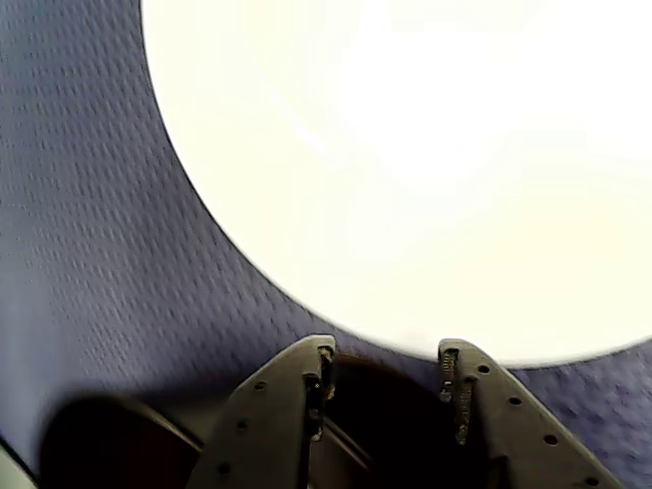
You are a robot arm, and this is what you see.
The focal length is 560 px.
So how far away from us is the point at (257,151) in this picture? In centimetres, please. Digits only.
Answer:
20
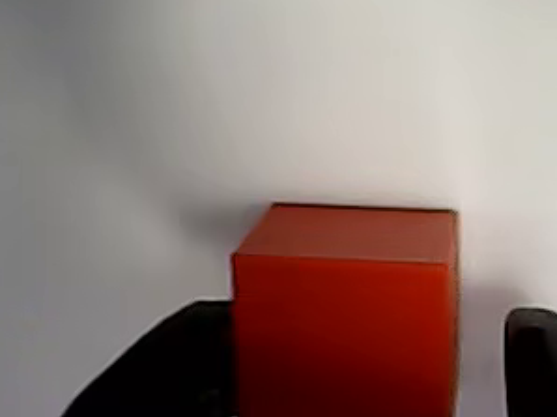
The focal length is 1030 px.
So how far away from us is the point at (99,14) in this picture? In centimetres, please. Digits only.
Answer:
11
